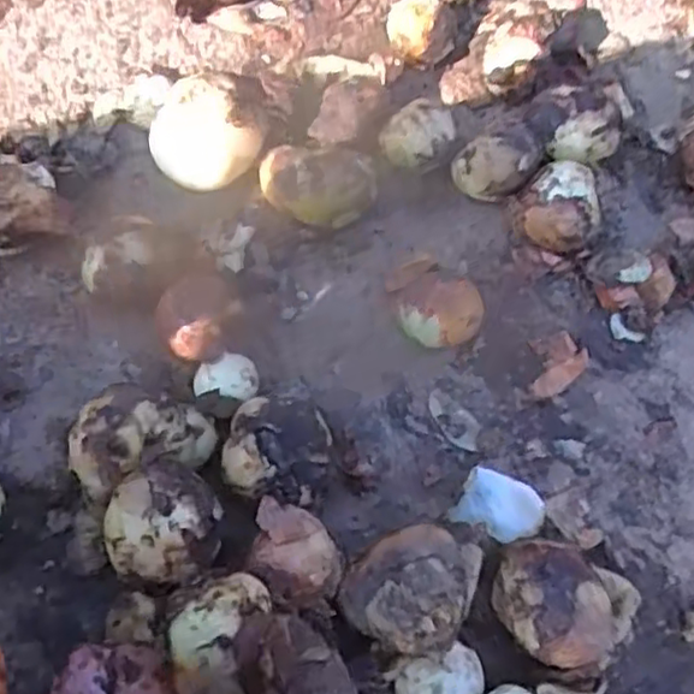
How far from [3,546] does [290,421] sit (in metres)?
0.184

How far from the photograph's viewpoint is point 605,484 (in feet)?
1.674

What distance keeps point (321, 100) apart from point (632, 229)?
0.801ft

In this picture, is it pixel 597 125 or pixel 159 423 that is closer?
pixel 159 423

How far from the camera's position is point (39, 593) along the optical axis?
45.7 centimetres

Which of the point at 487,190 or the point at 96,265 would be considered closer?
the point at 96,265

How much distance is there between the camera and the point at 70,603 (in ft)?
1.504

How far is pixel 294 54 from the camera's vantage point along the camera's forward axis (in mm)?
627

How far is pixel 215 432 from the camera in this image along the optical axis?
0.490 metres

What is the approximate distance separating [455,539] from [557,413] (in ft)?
0.456

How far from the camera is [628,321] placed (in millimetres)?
556

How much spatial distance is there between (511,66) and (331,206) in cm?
17.9

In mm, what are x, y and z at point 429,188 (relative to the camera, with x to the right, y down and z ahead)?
(60, -115, 584)

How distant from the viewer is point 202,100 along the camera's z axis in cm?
53.1

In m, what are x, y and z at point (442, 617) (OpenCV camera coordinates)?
(0.050, 0.143, 0.425)

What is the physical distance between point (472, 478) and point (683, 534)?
13.5 cm

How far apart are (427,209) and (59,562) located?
0.342m

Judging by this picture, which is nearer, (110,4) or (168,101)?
(168,101)

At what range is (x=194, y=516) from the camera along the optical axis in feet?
1.416

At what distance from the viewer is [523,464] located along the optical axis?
0.512m

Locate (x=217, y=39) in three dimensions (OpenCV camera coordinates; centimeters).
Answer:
(-10.2, -24.1, 62.8)

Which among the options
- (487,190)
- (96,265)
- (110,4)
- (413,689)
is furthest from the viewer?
(110,4)

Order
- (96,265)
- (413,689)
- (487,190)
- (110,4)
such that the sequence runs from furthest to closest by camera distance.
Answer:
1. (110,4)
2. (487,190)
3. (96,265)
4. (413,689)
